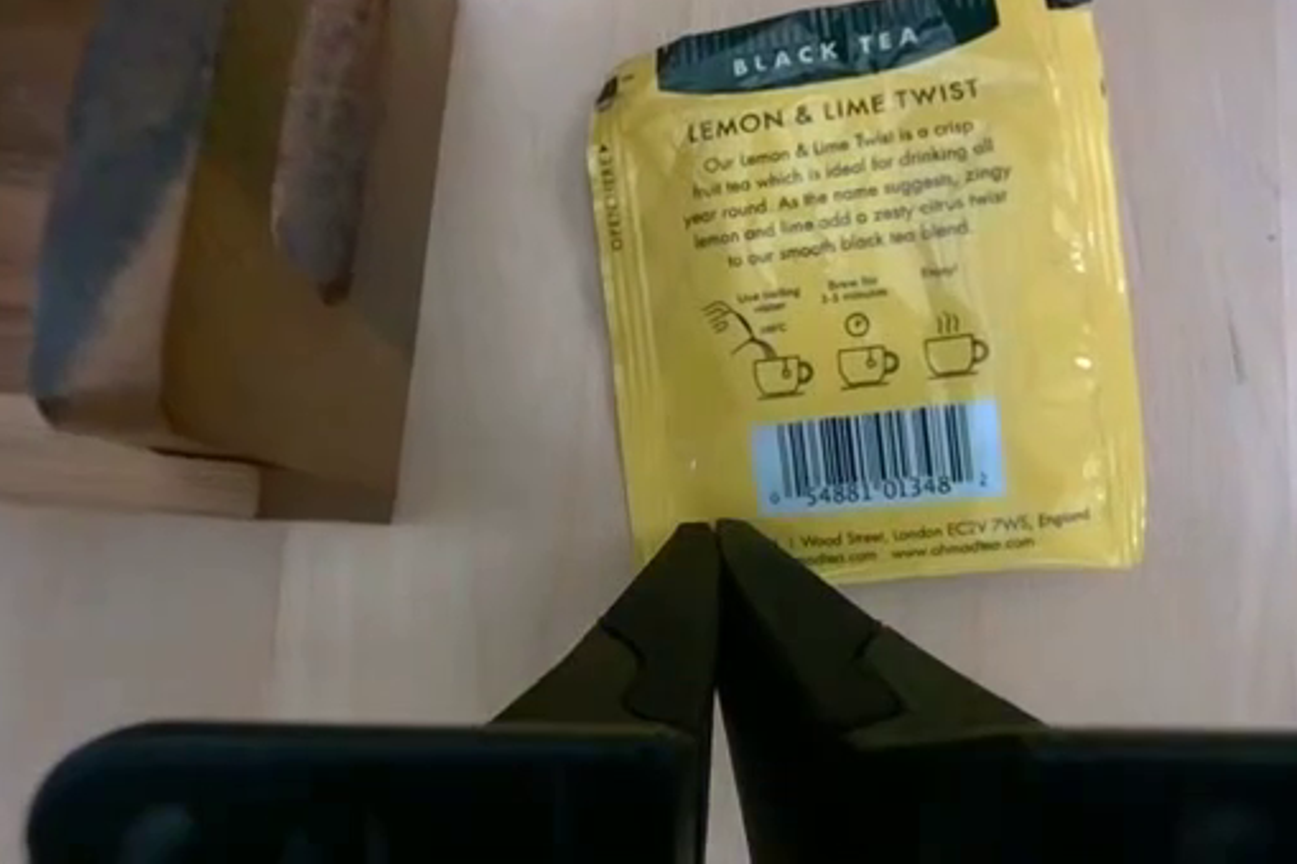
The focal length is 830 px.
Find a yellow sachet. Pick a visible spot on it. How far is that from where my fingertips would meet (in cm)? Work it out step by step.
Where the fingertips would meet: at (718, 558), depth ≈ 11.0 cm
Yellow sachet: at (852, 174), depth ≈ 10.2 cm
Ahead = object depth - fingertip depth = 10.2 - 11.0 = -0.8 cm
Right of the fingertips ≈ 1.6 cm
Down from the fingertips ≈ -4.9 cm
Total distance = √(ahead² + right² + down²) = √((-0.8)² + 1.6² + (-4.9)²) = 5.2 cm
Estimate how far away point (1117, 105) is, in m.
0.116
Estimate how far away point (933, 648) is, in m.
0.106
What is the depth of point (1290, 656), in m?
0.109
